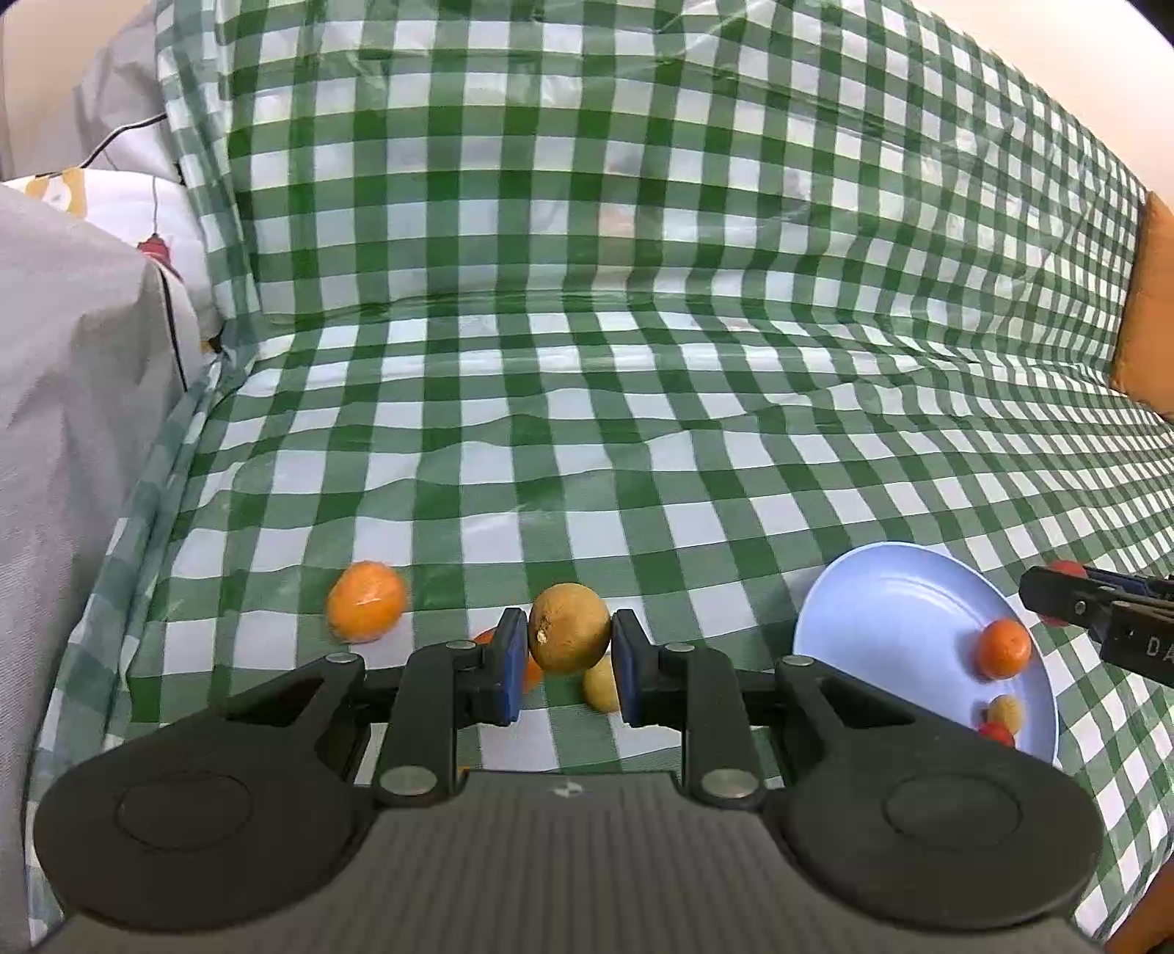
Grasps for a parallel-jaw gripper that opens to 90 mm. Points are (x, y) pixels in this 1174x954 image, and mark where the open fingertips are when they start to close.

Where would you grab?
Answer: [[311, 631], [426, 590]]

